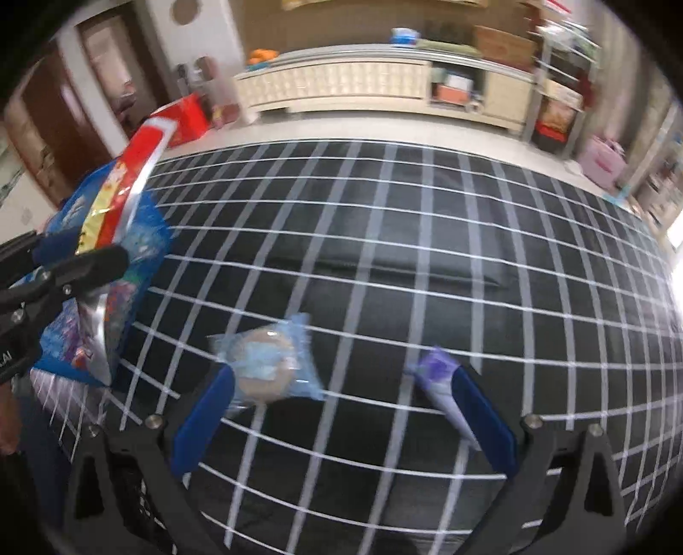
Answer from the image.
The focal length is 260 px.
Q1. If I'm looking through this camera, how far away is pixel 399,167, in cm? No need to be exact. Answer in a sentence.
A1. The estimated depth of pixel 399,167 from the camera is 31 cm.

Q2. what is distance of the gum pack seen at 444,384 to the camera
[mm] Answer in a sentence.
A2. The camera is separated from the gum pack seen at 444,384 by 161 mm.

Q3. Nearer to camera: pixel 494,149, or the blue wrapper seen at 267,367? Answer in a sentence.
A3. The nearer to the camera, of pixel 494,149 and the blue wrapper seen at 267,367, is the blue wrapper seen at 267,367.

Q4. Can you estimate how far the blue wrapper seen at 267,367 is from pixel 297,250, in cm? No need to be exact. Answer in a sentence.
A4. The vector from pixel 297,250 to the blue wrapper seen at 267,367 has a length of 12 cm.

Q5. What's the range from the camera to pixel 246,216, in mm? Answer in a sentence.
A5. In camera coordinates, pixel 246,216 has a depth of 294 mm.

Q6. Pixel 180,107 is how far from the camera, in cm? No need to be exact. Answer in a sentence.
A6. Looking through the camera, pixel 180,107 is about 123 cm away.

